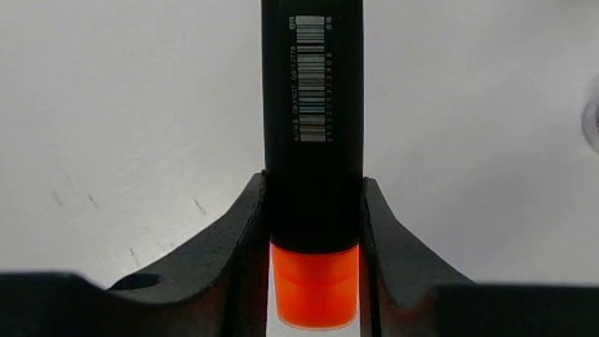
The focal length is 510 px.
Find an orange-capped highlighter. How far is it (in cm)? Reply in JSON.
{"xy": [313, 20], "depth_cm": 11.5}
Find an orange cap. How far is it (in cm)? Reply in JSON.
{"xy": [316, 284], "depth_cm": 14.5}
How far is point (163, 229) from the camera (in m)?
0.411
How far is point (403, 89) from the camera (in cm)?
44.4
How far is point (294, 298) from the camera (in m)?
0.148
